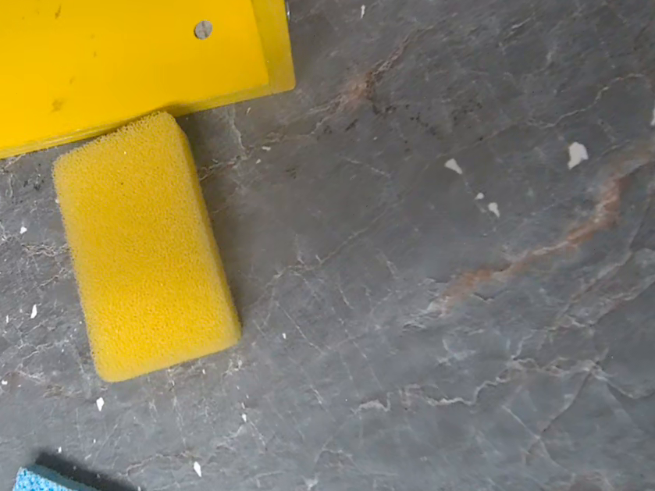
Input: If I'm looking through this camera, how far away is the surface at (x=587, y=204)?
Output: 10.4 in.
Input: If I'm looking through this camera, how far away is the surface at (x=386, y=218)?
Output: 10.4 in.
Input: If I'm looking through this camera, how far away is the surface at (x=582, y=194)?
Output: 10.5 in.
